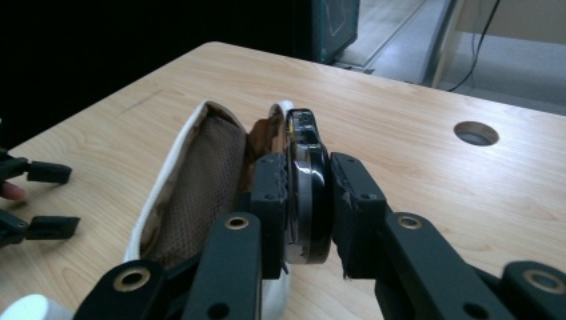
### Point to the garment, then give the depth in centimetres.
Garment not found

